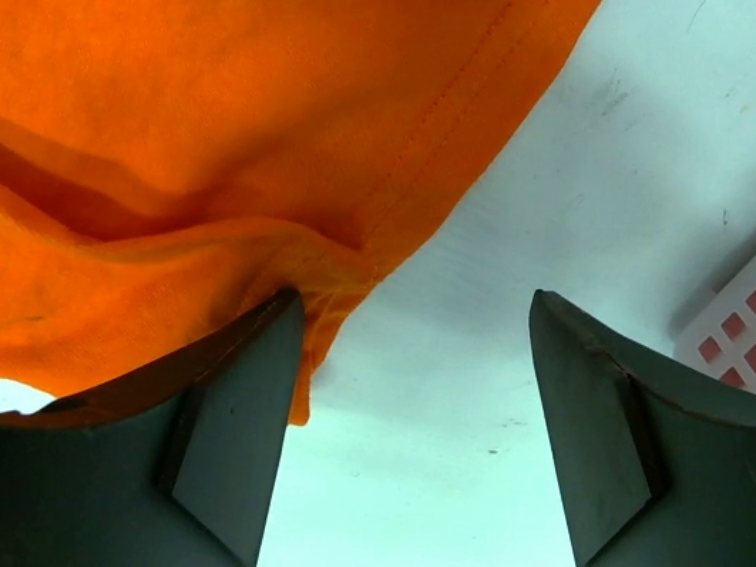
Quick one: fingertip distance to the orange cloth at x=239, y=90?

roughly 69 millimeters

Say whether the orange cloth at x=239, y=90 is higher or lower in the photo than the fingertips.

higher

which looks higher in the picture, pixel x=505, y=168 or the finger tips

pixel x=505, y=168

